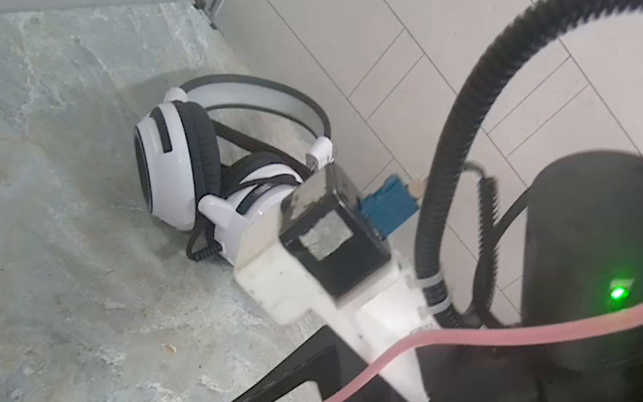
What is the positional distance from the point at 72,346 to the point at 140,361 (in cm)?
4.5

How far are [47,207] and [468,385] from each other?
37.5 cm

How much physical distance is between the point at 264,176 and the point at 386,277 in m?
0.31

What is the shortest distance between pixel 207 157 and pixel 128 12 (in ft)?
0.92

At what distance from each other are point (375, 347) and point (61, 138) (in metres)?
0.40

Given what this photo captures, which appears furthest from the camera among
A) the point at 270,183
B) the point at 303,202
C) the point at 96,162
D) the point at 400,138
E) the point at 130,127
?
the point at 400,138

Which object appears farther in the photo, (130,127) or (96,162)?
(130,127)

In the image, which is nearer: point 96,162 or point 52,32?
point 96,162

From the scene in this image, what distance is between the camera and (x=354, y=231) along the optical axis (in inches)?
6.77

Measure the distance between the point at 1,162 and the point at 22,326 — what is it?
0.13m

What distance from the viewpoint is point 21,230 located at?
44.0 cm

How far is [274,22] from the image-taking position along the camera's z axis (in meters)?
0.78

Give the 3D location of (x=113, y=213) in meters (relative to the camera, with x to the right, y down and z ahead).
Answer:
(-0.167, 0.015, 0.491)

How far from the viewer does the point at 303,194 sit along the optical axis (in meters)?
0.18

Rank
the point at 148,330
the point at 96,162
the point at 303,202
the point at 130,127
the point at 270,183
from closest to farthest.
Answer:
the point at 303,202 → the point at 148,330 → the point at 270,183 → the point at 96,162 → the point at 130,127

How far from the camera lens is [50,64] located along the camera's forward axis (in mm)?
553

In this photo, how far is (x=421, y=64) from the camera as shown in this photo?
27.20 inches

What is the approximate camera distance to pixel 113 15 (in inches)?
25.25

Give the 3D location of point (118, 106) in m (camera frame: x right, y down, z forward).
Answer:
(-0.182, -0.077, 0.568)

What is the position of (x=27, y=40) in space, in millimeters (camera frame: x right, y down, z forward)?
(-247, -124, 555)

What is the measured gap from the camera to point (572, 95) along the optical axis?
60.4 cm

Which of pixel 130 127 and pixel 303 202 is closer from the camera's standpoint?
pixel 303 202

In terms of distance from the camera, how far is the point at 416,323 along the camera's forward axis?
189 mm
